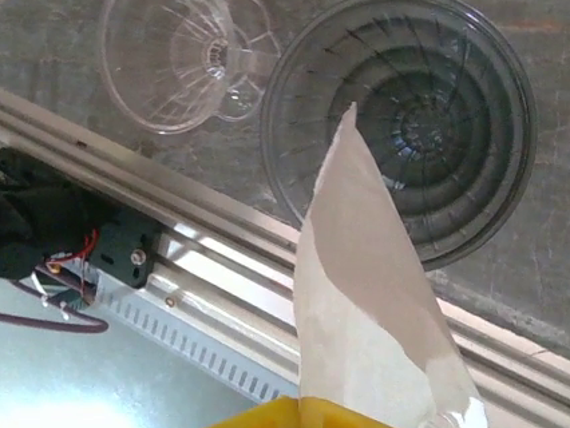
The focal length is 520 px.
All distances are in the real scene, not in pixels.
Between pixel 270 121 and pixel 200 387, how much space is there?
13.62 inches

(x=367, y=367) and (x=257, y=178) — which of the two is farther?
(x=257, y=178)

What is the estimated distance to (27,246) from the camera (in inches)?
16.17

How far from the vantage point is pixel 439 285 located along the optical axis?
1.221ft

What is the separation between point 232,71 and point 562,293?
0.276m

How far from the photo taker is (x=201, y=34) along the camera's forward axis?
39.3 centimetres

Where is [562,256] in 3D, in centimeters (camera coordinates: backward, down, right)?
(-33.3, 2.7, 18.1)

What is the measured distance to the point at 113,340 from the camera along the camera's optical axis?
52.7 cm

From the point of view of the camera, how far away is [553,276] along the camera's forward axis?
1.108 ft

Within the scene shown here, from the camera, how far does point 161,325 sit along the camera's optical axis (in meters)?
0.494

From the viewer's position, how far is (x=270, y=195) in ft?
1.372

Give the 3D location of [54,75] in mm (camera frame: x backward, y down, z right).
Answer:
(-490, -127, -212)

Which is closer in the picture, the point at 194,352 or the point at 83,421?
the point at 194,352

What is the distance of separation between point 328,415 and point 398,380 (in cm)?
4.4

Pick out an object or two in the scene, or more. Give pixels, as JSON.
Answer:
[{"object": "grey dripper", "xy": [443, 96]}, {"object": "coffee filter", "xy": [365, 298]}]

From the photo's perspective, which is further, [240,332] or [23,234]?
[240,332]

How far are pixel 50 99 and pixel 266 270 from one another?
264 millimetres

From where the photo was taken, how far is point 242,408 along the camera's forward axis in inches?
18.68
